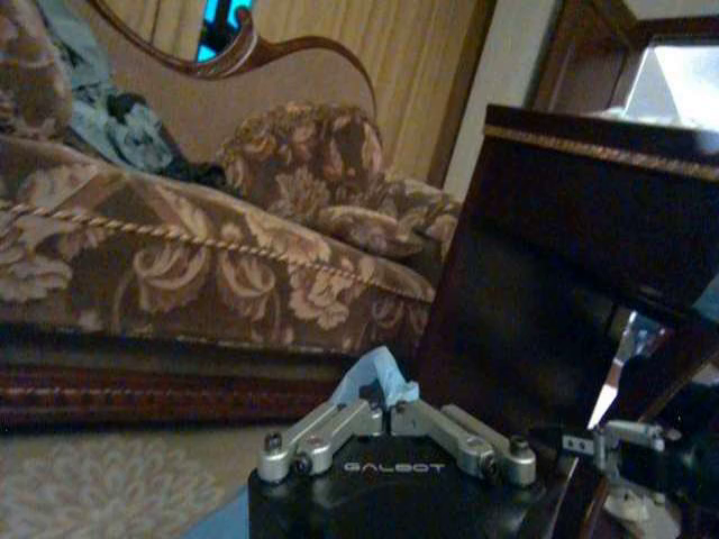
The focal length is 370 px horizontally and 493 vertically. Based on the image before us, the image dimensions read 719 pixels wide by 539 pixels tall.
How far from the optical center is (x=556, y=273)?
2.122 ft

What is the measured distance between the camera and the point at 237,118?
5.310ft

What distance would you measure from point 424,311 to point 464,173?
6.301 feet

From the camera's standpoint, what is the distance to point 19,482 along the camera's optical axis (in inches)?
27.81

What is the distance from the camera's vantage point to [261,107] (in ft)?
5.540

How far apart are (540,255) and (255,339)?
24.39 inches

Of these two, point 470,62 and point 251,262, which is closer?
point 251,262

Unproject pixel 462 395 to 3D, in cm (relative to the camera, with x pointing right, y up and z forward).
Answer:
(20.2, -18.6, 74.2)

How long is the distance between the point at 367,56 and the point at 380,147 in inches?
43.34

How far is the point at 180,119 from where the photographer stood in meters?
1.457

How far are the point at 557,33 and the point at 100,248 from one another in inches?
102.98

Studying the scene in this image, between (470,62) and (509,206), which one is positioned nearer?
(509,206)

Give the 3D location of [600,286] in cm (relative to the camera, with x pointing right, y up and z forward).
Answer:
(39.1, -1.6, 59.6)

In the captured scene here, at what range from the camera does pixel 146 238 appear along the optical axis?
69.0 centimetres

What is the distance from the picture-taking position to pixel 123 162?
1063mm

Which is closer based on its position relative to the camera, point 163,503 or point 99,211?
point 99,211

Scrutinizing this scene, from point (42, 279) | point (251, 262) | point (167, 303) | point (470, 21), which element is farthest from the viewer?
point (470, 21)

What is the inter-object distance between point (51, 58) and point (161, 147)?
50.5 cm

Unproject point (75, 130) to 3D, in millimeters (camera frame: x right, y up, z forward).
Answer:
(-758, 284, 960)

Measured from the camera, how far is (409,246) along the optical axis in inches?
54.08

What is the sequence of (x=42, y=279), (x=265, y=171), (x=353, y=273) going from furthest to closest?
(x=265, y=171) → (x=353, y=273) → (x=42, y=279)

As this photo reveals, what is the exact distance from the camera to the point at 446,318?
77.1cm

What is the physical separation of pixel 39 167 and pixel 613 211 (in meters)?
0.935
